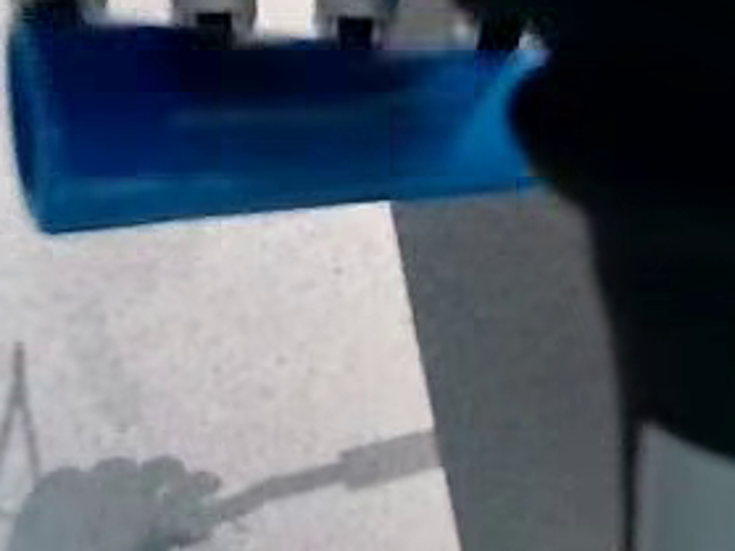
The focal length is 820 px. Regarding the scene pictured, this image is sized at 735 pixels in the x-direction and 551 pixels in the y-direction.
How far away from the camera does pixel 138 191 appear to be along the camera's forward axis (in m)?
0.14

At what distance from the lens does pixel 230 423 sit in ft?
1.35

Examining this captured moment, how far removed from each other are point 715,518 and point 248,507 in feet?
1.11

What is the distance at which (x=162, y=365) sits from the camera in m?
0.41

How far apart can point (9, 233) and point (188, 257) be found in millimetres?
86

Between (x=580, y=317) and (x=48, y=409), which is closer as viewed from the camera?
(x=48, y=409)

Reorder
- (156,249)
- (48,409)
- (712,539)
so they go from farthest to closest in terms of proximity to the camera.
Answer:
(156,249) > (48,409) > (712,539)

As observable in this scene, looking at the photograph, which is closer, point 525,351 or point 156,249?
point 156,249

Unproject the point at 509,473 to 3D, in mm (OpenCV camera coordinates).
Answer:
(83, 115, 473)

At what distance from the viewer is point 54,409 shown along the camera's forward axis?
0.38 meters

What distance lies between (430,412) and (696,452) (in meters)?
0.38

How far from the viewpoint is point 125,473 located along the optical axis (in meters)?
0.38

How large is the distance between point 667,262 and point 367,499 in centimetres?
38.0

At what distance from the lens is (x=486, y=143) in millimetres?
176

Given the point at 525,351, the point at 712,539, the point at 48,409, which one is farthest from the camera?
the point at 525,351

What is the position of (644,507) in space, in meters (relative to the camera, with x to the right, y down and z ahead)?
(0.035, 0.029, 0.102)

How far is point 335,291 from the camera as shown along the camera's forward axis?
45.9cm

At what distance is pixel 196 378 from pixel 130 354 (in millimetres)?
34

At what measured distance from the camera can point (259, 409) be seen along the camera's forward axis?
0.42m

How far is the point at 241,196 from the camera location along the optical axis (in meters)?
0.16

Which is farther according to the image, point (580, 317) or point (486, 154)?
point (580, 317)

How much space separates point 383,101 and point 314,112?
1.4 centimetres

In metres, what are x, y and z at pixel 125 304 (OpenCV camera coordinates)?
(-0.121, 0.014, 0.407)
